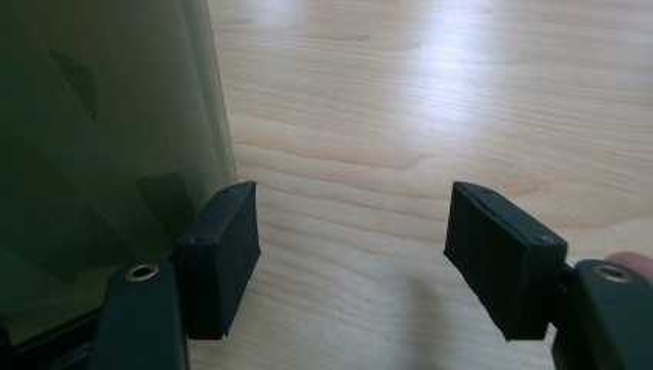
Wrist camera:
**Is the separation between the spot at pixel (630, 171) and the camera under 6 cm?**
Nope

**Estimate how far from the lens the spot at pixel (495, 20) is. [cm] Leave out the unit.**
23.5

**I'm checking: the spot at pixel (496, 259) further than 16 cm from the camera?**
Nope

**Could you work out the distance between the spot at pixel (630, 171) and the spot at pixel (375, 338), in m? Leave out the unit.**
0.139

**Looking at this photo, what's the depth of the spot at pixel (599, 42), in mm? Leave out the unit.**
216

